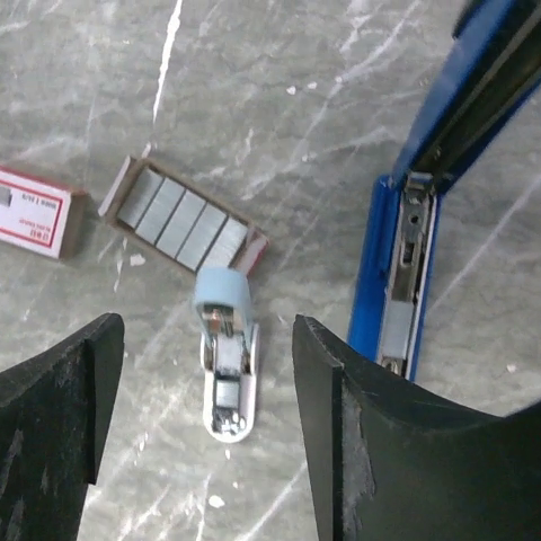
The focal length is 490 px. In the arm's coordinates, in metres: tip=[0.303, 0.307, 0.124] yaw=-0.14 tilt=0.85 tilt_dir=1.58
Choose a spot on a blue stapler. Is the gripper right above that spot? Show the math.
Blue stapler: pixel (516, 34)
Going straight down, the gripper lands at: (232, 309)
Error right in the picture ≈ 0.080 m
Error up in the picture ≈ 0.078 m
Picture right, in the arm's axes = (cos(yaw), sin(yaw)) = (cos(-0.14), sin(-0.14)) = (0.990, -0.140)
Picture up, in the arm's axes = (-sin(yaw), cos(yaw)) = (0.140, 0.990)
Move = error right × picture right + error up × picture up = 0.080 × (0.990, -0.140) + 0.078 × (0.140, 0.990) = (0.090, 0.066) m
New position = tip + move = (0.303, 0.307) + (0.090, 0.066) = (0.393, 0.373) m
Distance to move = √(0.090² + 0.066²) = 0.112 m
Lined up (within 0.02 m)? 0.112 ≥ 0.02, so no
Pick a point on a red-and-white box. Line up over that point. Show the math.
Red-and-white box: pixel (15, 207)
Going straight down, the gripper lands at: (232, 309)
Error right in the picture ≈ -0.127 m
Error up in the picture ≈ 0.047 m
Picture right, in the arm's axes = (cos(yaw), sin(yaw)) = (cos(-0.14), sin(-0.14)) = (0.990, -0.140)
Picture up, in the arm's axes = (-sin(yaw), cos(yaw)) = (0.140, 0.990)
Move = error right × picture right + error up × picture up = -0.127 × (0.990, -0.140) + 0.047 × (0.140, 0.990) = (-0.119, 0.064) m
New position = tip + move = (0.303, 0.307) + (-0.119, 0.064) = (0.184, 0.371) m
Distance to move = √((-0.119)² + 0.064²) = 0.135 m
Lined up already (within 0.02 m)? 0.135 ≥ 0.02, so no
